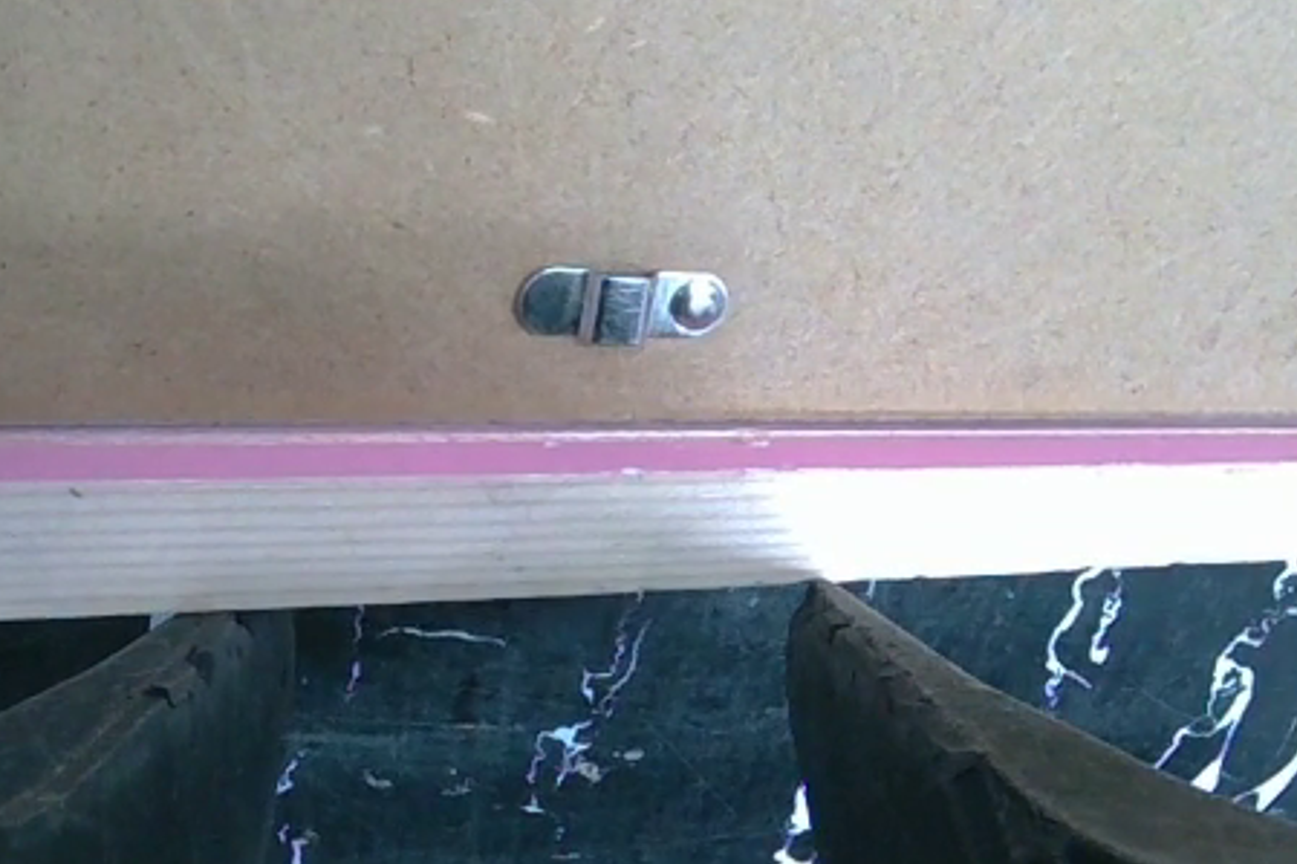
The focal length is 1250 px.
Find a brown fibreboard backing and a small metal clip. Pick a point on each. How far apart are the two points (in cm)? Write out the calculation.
Brown fibreboard backing: at (1211, 82), depth: about 14.4 cm
Small metal clip: at (616, 310), depth: about 13.8 cm
Offset across the image: about 7.5 cm
Depth offset = 14.4 - 13.8 = 0.6 cm
Total distance = sqrt(offset across the image^2 + depth offset^2) = sqrt(7.5^2 + 0.6^2) = 7.5 cm
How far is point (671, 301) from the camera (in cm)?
14.0
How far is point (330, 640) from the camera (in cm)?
15.5
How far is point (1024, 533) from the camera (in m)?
0.16
